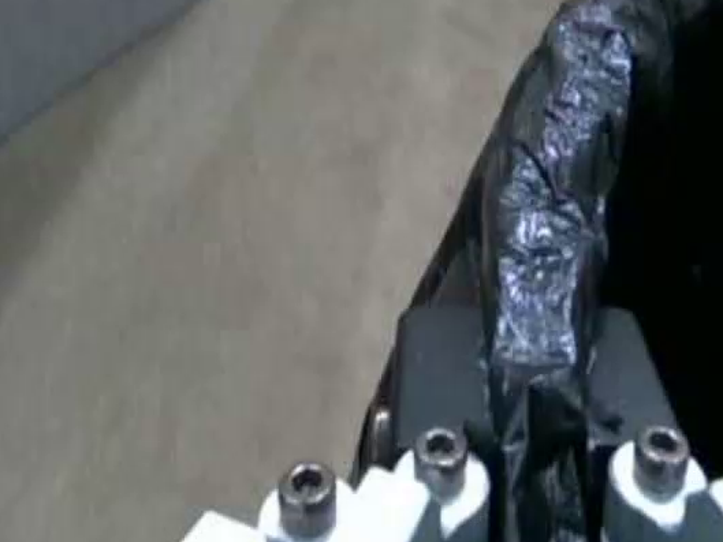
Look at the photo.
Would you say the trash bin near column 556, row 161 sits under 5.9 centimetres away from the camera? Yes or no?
No.
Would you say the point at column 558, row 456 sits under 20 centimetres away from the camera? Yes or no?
Yes.
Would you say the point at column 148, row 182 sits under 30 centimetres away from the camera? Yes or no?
No.
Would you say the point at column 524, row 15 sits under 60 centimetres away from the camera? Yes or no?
No.
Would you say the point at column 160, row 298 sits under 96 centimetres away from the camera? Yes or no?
Yes.
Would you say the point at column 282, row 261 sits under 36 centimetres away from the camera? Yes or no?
No.
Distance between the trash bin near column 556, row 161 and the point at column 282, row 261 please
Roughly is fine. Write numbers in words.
Fifty-eight centimetres.
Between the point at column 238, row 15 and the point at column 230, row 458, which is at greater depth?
The point at column 238, row 15.
